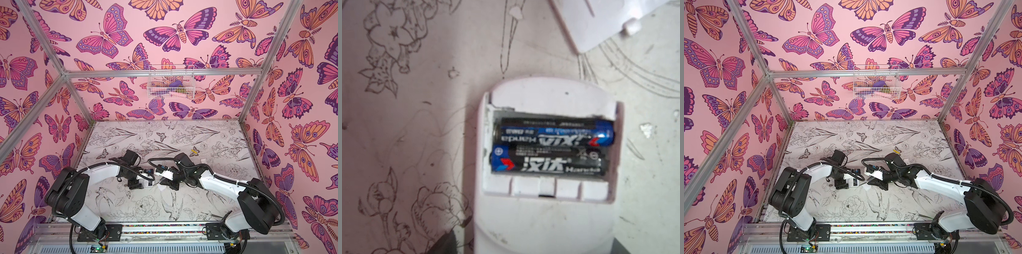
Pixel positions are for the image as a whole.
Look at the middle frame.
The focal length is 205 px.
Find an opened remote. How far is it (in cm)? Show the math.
Location: (544, 252)
Endpoints: (474, 195), (615, 201)
Size in the image = sqrt((615 - 474)^2 + (201 - 195)^2) = 141 px
Physical size ≈ 5.3 cm
Distance from the camera = focal length * physical size / size in the image = 205 * 5.3 / 141 = 7.7 cm
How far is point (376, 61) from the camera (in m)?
0.090
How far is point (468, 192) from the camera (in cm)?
9.5
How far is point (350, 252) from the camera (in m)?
0.098
